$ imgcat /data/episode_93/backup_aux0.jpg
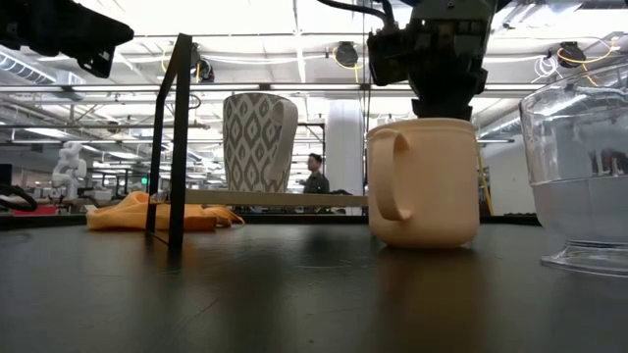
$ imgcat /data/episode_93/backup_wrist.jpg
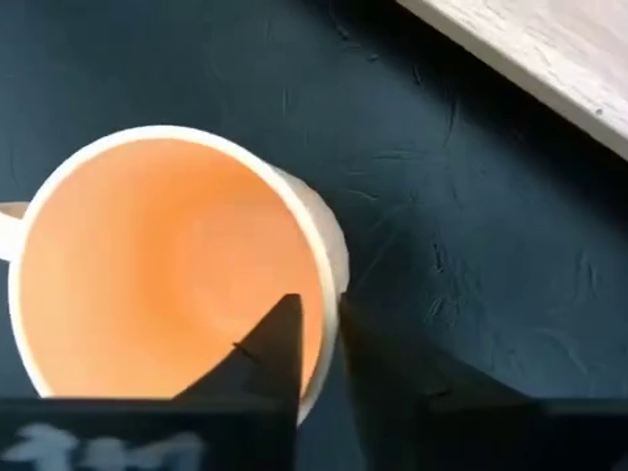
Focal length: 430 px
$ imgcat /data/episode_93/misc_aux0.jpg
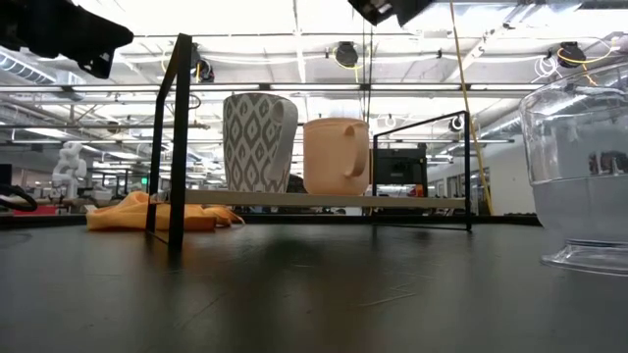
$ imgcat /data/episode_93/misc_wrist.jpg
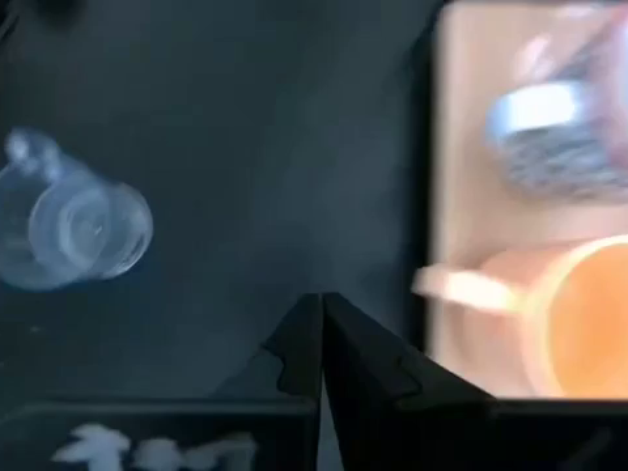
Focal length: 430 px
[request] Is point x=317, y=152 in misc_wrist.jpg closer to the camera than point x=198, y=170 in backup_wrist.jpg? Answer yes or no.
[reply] No
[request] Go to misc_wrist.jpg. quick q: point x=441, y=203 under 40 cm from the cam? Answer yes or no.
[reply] Yes
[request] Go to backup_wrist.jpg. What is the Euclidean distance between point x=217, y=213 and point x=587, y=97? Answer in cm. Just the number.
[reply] 11.9
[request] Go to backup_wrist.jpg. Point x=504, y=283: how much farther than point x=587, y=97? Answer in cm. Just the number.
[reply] 5.0
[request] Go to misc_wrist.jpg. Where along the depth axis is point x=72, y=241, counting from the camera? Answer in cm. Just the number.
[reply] 29.4
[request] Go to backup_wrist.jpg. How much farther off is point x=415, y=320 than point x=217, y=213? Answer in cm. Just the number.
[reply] 2.4
